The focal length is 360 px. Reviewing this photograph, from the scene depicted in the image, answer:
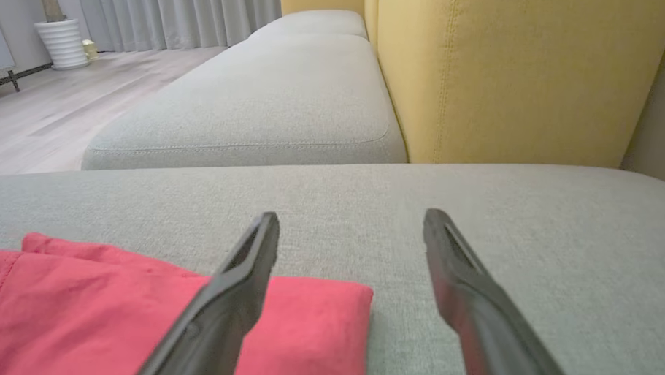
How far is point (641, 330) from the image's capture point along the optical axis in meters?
0.20

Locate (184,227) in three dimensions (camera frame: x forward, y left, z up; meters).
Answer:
(0.300, 0.122, -0.033)

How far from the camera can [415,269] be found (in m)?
0.24

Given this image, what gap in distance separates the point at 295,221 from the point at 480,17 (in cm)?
33.9

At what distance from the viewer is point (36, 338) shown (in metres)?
0.17

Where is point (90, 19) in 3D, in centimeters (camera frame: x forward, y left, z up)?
(357.6, 237.9, 165.1)

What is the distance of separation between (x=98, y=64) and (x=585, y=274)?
380.3 cm

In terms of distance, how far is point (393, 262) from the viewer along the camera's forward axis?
0.25m

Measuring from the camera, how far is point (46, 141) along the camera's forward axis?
158.2cm

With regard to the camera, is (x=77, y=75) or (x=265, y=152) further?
(x=77, y=75)

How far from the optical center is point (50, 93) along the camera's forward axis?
7.644ft

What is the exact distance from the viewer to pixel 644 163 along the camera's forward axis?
19.12 inches

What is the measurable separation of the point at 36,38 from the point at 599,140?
388.2cm

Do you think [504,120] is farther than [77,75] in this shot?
No

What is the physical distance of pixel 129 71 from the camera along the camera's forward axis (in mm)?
2812

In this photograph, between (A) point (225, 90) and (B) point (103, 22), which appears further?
(B) point (103, 22)

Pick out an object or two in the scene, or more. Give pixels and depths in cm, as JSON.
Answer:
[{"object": "folded garment", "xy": [96, 317], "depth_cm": 17.5}, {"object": "white pot", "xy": [64, 43], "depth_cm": 296.5}]

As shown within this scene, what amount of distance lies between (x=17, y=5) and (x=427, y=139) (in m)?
3.65
